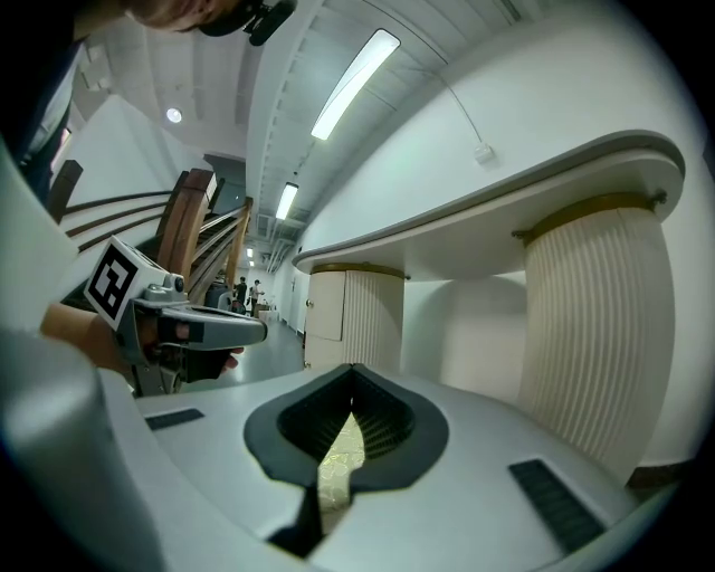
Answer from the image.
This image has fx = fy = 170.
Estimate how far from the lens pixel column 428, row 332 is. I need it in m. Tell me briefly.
In camera coordinates, pixel column 428, row 332 has a depth of 0.800 metres.

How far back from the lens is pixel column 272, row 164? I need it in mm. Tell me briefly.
In this image, the depth of pixel column 272, row 164 is roughly 2186 millimetres.

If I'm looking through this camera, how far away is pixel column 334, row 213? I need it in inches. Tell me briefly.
From the viewpoint of this photo, pixel column 334, row 213 is 87.1 inches away.

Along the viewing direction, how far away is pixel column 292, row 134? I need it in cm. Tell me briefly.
Pixel column 292, row 134 is at a depth of 167.6 centimetres.

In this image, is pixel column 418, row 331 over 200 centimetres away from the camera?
Nope

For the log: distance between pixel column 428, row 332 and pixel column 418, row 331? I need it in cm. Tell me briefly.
Pixel column 428, row 332 and pixel column 418, row 331 are 6.4 centimetres apart.

